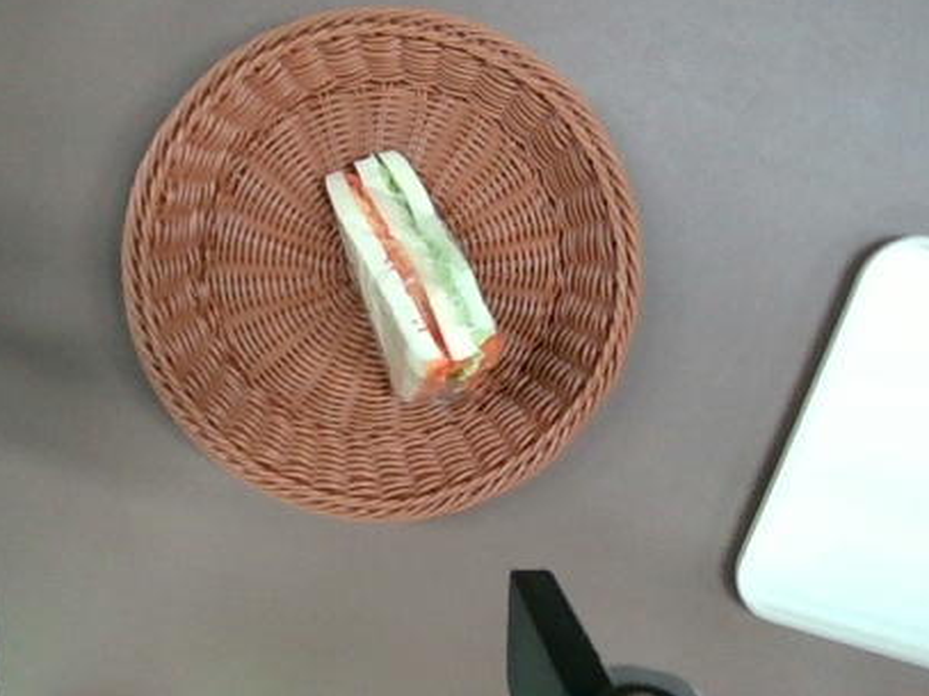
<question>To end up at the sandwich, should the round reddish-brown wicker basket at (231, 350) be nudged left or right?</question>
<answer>Right.</answer>
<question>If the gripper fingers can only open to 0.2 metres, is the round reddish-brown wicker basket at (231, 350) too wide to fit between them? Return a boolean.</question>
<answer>True</answer>
